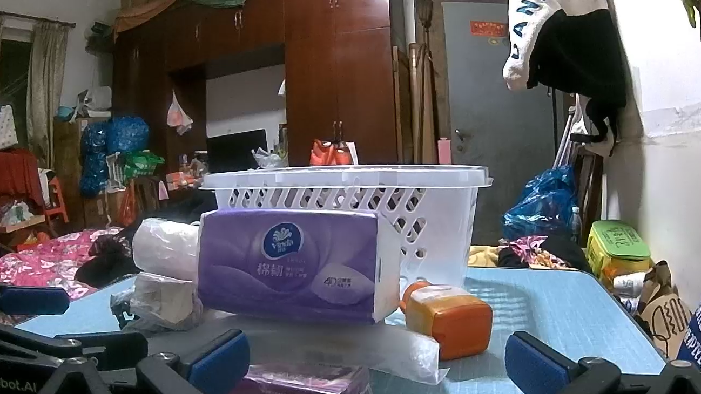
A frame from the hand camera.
Q: Which is closer to the camera if you compare the large purple tissue pack at pixel (276, 264) and the blue bag at pixel (544, 208)?
[A] the large purple tissue pack [B] the blue bag
A: [A] the large purple tissue pack
Q: I'd like to know the width of the orange-capped bottle at pixel (451, 315).
[A] 108 mm [B] 66 mm
A: [B] 66 mm
Q: farther from camera: the white slotted basket at pixel (430, 203) or the orange-capped bottle at pixel (451, 315)?
[A] the orange-capped bottle [B] the white slotted basket
A: [B] the white slotted basket
Q: Work out how far the blue bag at pixel (544, 208) is from the white slotted basket at pixel (430, 203).
[A] 2990 mm [B] 1391 mm
A: [B] 1391 mm
